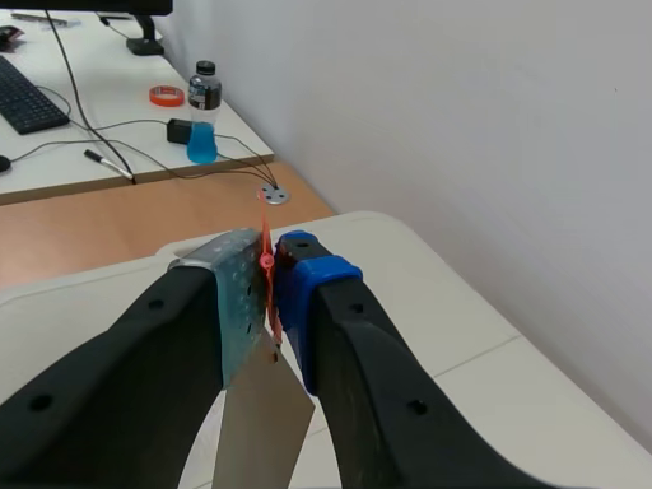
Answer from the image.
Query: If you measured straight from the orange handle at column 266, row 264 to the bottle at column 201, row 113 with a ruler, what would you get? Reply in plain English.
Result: Straight line: 1.018 m.
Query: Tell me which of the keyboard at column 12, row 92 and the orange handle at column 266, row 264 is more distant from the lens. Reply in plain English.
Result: The keyboard is deeper.
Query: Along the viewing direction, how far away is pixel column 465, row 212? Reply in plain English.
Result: 0.797 m.
